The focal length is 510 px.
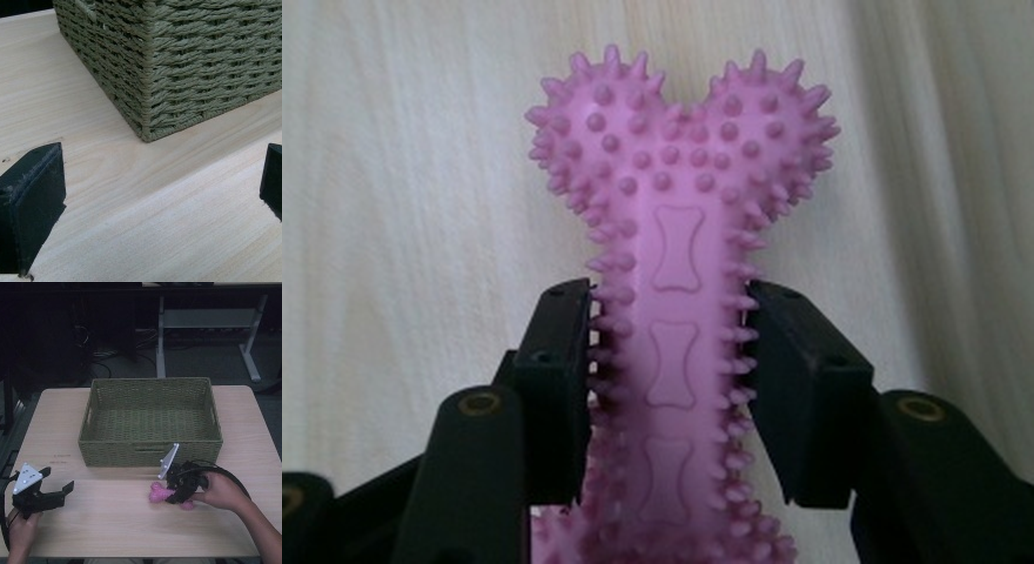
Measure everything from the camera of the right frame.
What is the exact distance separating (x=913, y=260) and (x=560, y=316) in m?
0.090

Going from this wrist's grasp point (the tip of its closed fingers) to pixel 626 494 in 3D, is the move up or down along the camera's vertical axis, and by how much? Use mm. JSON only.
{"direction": "down", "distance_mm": 26}

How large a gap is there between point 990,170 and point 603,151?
0.101 meters

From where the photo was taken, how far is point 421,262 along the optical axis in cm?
12.6

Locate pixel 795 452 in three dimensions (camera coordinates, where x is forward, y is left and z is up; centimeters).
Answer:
(7.5, -2.0, -2.5)

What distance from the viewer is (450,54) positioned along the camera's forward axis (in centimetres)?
12.9

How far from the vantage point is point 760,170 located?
0.080 meters

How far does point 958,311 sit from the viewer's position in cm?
12.7

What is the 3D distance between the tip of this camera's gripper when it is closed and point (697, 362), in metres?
0.035

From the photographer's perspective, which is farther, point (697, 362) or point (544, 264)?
point (544, 264)

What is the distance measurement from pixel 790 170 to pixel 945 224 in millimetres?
65

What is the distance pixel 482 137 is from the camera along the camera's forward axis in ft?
0.420

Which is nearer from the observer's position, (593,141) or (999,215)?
(593,141)

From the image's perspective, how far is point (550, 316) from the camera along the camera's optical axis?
0.082m

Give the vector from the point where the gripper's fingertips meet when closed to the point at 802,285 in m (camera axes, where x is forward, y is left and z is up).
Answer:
(0.014, -0.035, 0.006)

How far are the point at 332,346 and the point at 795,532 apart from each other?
0.387 feet

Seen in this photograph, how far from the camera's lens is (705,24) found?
130mm

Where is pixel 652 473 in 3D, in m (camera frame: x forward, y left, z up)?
(0.078, 0.001, -0.029)

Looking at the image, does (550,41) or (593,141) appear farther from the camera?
(550,41)

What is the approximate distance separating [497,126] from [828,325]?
3.74 inches

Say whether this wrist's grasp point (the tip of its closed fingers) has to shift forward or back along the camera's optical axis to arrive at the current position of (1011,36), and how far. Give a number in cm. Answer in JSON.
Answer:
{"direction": "forward", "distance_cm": 1.8}

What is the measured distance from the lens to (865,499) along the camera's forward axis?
0.070 meters

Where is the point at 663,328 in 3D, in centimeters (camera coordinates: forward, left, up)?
(7.9, -0.1, -0.7)

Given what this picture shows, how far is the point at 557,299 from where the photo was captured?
8.7cm
